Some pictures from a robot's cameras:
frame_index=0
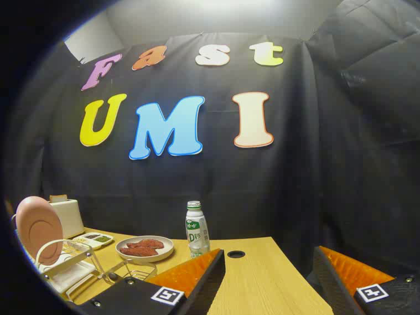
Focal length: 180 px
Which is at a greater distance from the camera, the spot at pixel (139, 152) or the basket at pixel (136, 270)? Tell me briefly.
The spot at pixel (139, 152), it's more distant.
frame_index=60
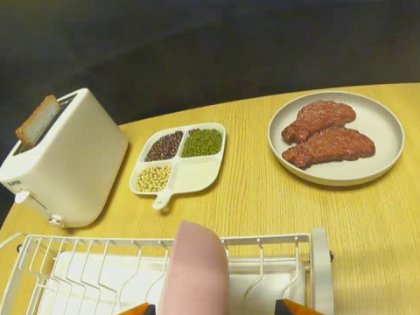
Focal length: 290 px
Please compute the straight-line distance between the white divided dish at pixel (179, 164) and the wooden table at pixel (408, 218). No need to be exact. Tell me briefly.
Around 33 centimetres.
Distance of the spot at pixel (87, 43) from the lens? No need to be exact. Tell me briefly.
50 centimetres.
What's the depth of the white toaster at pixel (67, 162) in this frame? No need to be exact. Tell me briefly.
Its depth is about 37 centimetres.
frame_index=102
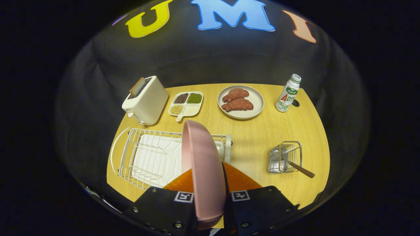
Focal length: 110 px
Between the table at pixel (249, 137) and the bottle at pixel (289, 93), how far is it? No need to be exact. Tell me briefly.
Straight line: 23 centimetres.
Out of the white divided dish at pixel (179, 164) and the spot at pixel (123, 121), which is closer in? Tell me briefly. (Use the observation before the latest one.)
The closer one is the white divided dish at pixel (179, 164).
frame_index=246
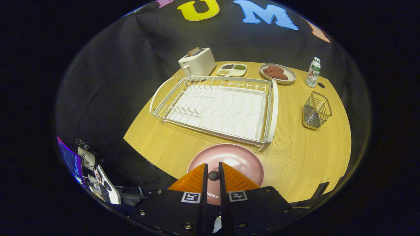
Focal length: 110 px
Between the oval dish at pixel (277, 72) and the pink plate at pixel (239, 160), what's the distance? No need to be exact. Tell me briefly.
Estimated: 49 centimetres.
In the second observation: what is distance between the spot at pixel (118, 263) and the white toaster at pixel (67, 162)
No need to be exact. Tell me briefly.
About 17 centimetres.
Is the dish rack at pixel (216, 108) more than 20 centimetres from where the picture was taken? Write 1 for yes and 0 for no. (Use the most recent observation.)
1
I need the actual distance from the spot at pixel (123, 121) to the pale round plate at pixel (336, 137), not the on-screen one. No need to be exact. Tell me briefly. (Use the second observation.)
They're about 46 centimetres apart.
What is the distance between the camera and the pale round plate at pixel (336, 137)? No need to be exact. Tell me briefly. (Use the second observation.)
37 centimetres from the camera.
